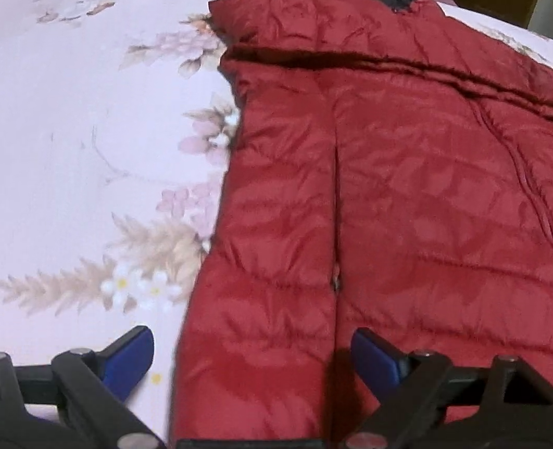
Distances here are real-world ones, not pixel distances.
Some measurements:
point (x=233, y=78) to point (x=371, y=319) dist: 23.6 cm.
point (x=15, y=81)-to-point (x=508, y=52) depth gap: 11.8 cm.
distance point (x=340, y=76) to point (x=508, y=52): 30.1 cm.
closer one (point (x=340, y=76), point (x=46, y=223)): Point (x=46, y=223).
